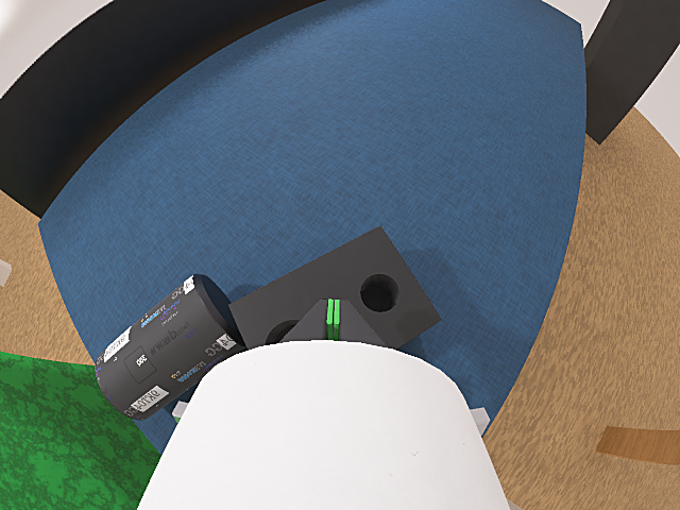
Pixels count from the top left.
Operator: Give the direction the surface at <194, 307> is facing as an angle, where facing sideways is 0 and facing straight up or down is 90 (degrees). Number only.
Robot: 88
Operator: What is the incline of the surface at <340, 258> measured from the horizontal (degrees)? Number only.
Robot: 0
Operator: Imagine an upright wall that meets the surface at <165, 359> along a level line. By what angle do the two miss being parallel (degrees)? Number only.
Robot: 62
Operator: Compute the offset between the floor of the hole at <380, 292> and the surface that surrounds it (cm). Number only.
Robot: 3
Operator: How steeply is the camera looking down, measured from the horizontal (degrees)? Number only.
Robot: 69
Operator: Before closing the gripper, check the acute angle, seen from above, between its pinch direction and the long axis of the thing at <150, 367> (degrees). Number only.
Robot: 39
